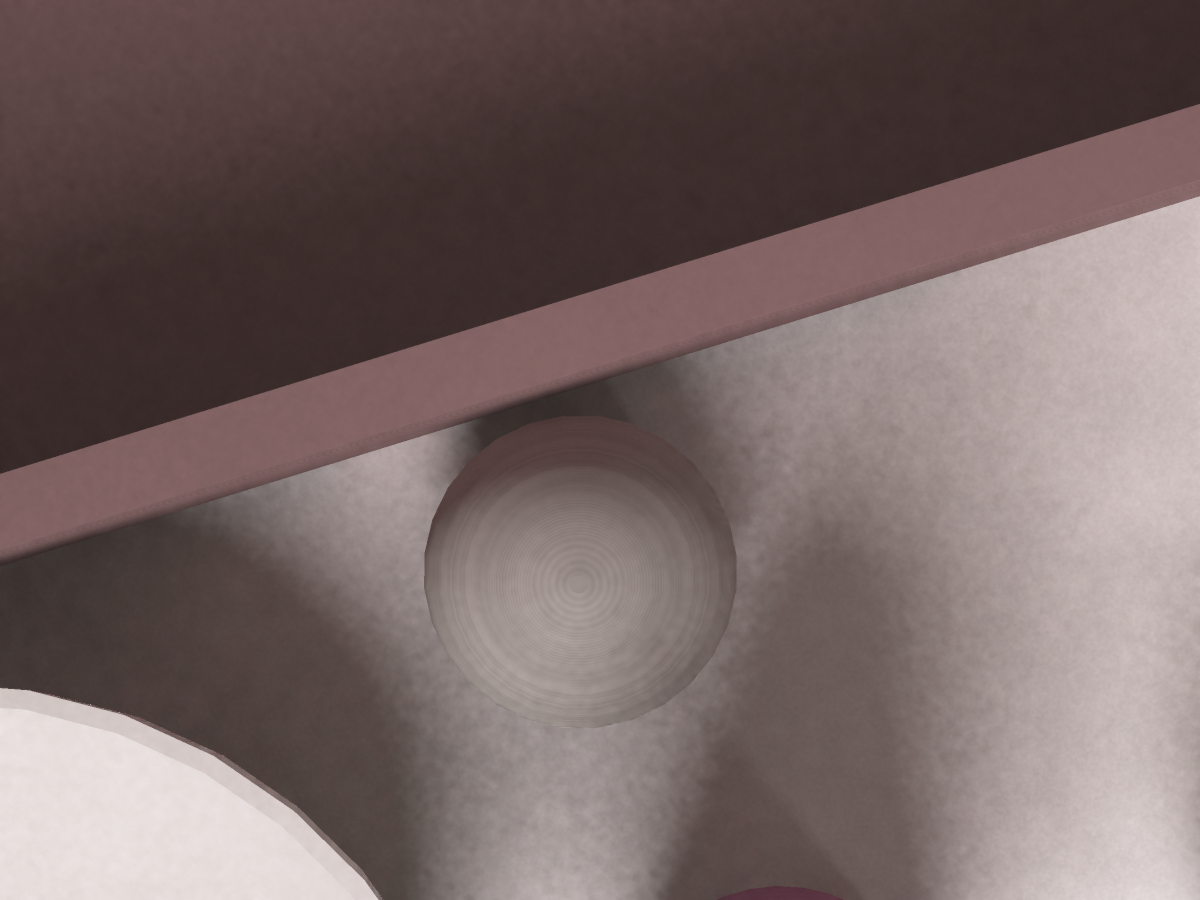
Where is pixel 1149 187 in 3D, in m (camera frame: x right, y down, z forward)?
(0.078, -0.037, 0.239)

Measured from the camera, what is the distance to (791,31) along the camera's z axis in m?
0.310

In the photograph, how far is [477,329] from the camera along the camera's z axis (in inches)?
9.40

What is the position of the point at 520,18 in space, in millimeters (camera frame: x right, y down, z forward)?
(-15, -79, 310)

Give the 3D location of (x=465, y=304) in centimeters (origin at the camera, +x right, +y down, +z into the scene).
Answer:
(-2.5, -2.7, 31.1)

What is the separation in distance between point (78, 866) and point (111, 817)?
1.5 cm

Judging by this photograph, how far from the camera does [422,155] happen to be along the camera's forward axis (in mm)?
310

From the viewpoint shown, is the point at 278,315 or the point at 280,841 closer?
the point at 280,841

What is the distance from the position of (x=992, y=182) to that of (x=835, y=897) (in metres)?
0.142

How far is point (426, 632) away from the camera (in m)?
0.314

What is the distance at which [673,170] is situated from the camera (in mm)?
311

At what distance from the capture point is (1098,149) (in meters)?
0.239

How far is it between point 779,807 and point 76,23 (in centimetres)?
19.5

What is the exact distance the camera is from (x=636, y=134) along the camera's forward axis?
1.019ft

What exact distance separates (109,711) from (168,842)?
55 mm

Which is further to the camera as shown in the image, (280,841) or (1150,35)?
(1150,35)

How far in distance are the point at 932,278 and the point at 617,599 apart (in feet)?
0.313

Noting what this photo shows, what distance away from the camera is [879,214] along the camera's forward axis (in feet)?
0.783

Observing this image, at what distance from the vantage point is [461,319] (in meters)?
0.311

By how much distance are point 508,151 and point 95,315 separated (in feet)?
0.269
